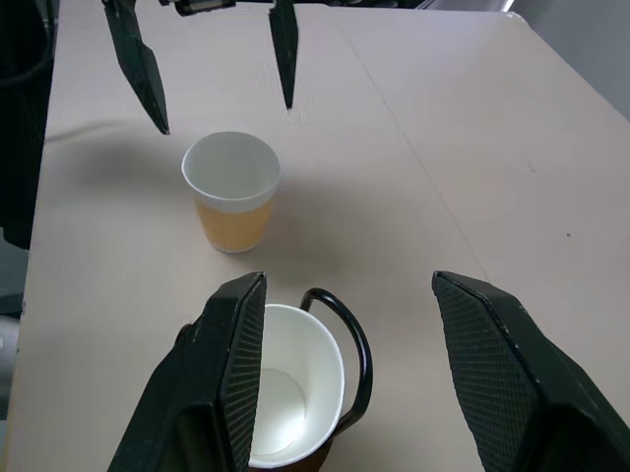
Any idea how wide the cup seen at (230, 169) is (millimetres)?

67 mm.

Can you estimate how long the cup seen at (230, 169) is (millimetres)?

99 mm.

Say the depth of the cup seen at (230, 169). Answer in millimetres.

327 mm.

